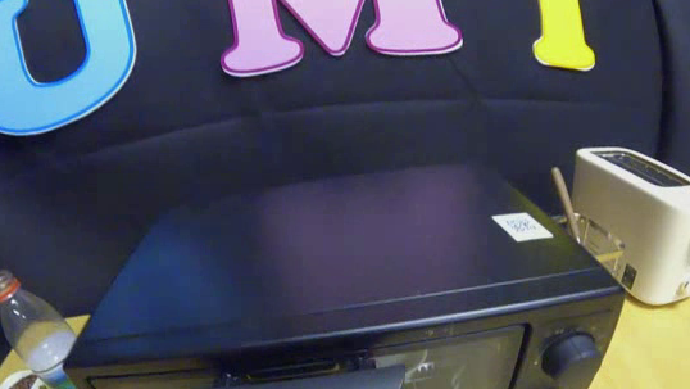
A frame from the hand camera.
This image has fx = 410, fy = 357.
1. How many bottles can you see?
I can see one bottle.
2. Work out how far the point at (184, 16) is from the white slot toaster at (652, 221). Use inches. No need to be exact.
approx. 27 in
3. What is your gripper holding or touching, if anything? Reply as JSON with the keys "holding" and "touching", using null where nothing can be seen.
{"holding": null, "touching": null}
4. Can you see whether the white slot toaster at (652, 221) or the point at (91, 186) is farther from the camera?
the point at (91, 186)
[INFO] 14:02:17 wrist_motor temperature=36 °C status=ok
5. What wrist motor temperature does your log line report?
The log line reports a wrist motor temperature of 36 °C.
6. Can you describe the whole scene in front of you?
A black oven-like appliance with a knob on its front sits on a light yellowish table, with a clear bottle to its left and a white toaster to its right. Behind them hangs a dark cloth backdrop with large, colourful letters along the top of the view.
